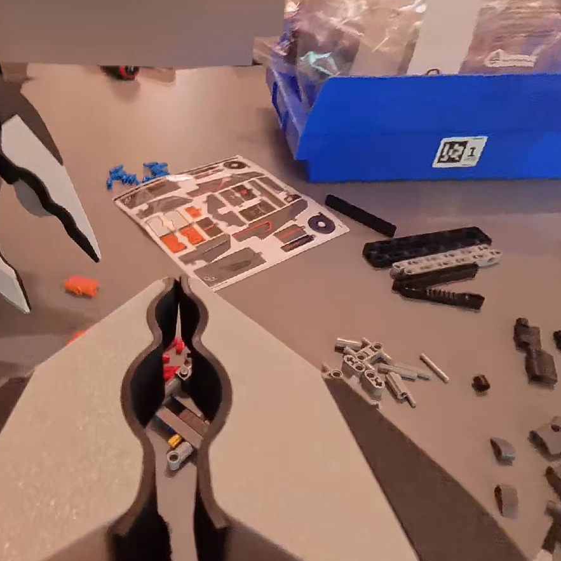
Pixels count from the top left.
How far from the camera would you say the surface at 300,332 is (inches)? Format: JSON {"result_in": 14.3}
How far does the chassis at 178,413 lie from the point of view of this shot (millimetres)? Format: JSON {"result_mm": 290}
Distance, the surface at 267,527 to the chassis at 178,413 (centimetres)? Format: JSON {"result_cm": 23.6}
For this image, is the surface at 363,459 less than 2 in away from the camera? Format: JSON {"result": false}
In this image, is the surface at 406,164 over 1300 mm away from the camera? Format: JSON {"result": false}
